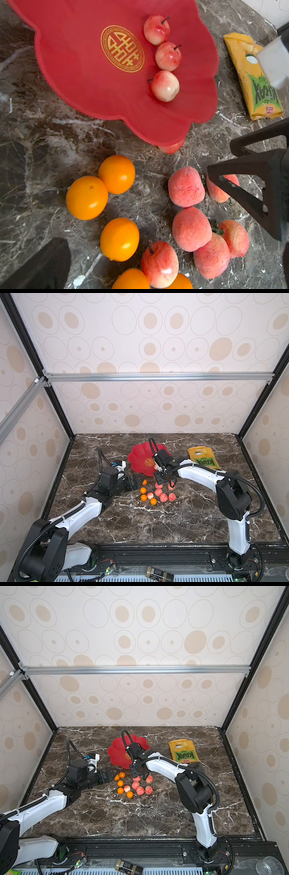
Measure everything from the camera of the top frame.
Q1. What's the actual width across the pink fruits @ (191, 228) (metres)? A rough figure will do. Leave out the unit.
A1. 0.04

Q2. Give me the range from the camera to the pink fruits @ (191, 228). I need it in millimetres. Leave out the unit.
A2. 226

